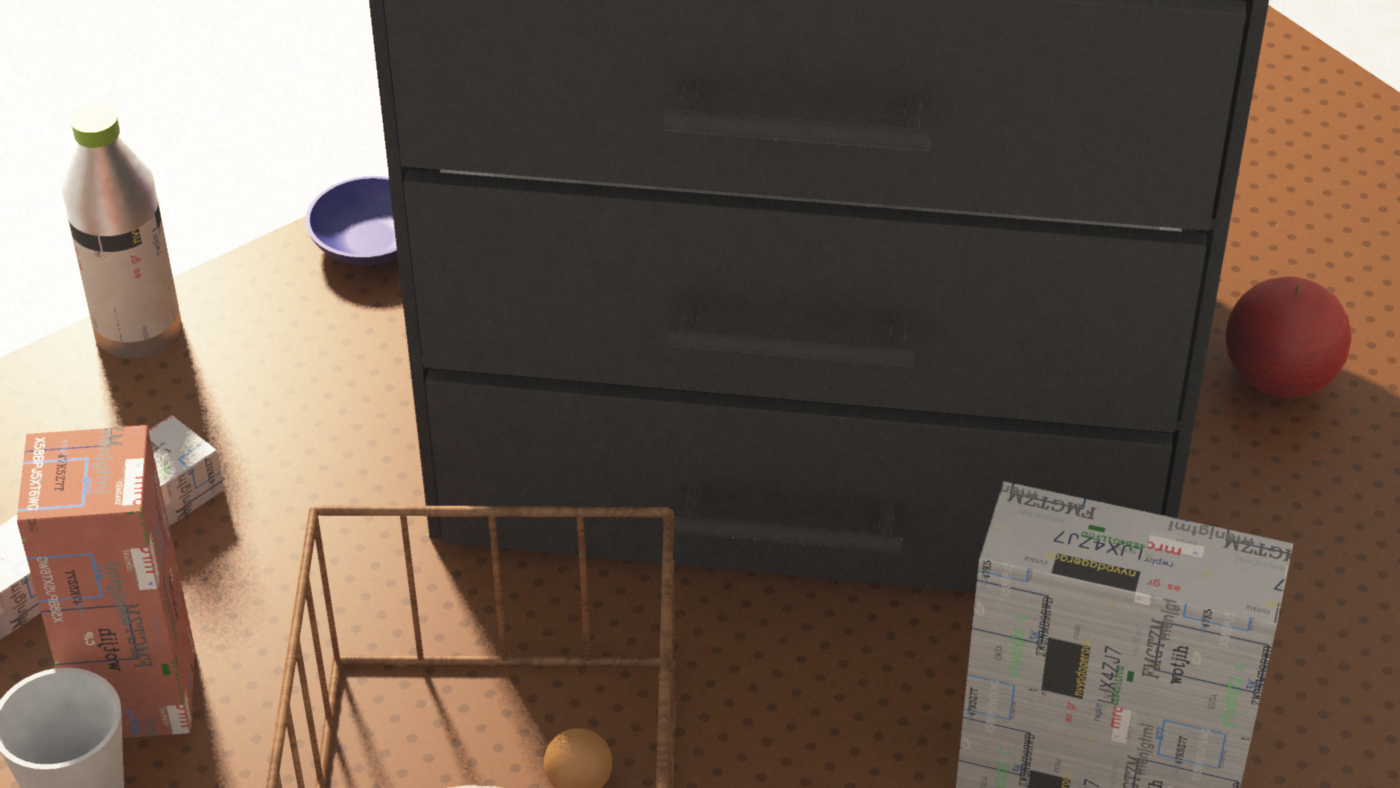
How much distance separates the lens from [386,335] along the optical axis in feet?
6.076

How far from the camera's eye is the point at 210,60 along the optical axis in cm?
347.6

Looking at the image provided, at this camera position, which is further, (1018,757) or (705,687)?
(705,687)

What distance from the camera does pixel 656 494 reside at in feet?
5.400

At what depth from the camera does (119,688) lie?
5.163ft

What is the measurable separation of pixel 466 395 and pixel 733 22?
0.331 m

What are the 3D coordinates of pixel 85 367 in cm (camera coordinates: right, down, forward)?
(-41.7, -1.8, 183.1)

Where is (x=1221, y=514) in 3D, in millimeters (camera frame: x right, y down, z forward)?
(335, 77, 1730)

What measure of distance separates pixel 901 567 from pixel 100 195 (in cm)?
56.8

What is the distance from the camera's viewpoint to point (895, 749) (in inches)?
62.92

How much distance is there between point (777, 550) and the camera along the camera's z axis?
5.472 feet

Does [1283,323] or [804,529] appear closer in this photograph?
[804,529]

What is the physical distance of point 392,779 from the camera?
158.4 centimetres

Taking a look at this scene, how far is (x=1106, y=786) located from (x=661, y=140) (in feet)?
1.458

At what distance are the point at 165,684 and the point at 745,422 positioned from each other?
0.372 metres

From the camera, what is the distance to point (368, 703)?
1625 mm

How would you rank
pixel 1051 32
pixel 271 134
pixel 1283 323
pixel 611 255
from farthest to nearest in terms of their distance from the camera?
pixel 271 134 → pixel 1283 323 → pixel 611 255 → pixel 1051 32
